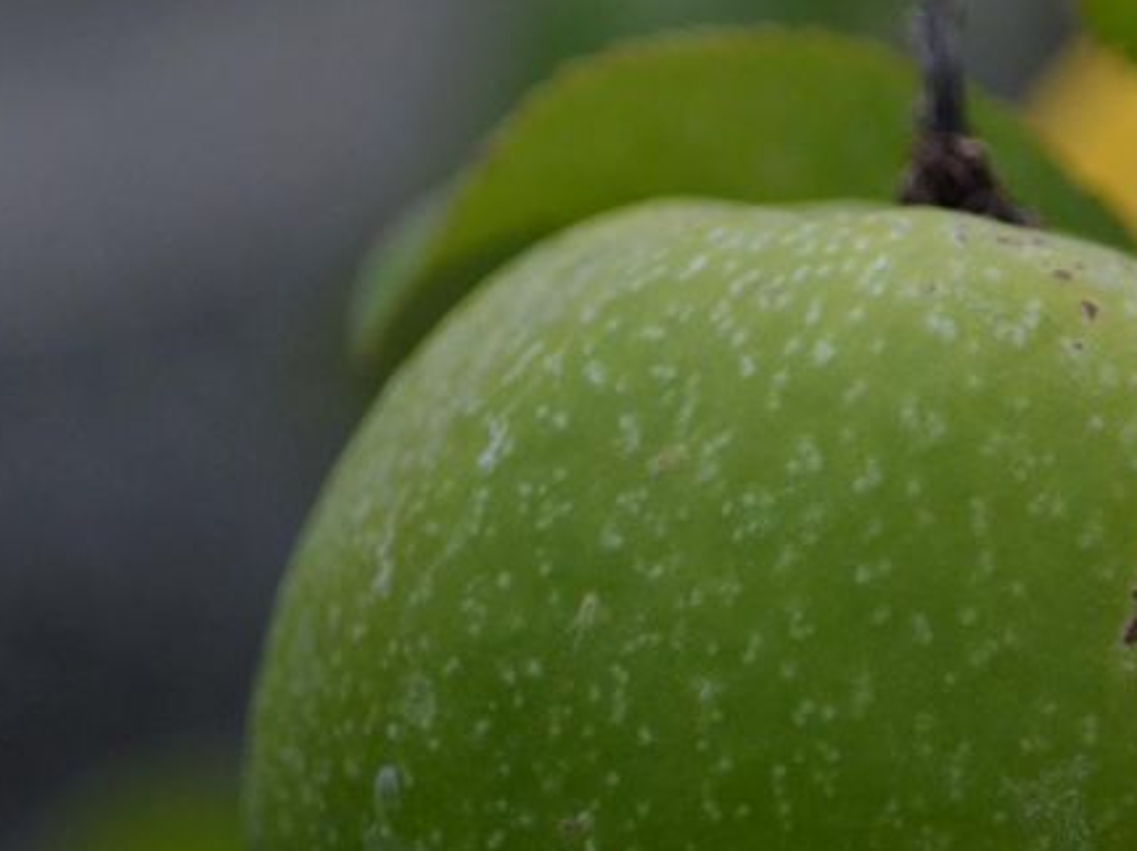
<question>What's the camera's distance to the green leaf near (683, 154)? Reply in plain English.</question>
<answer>The depth at the green leaf near (683, 154) is 0.216 m.</answer>
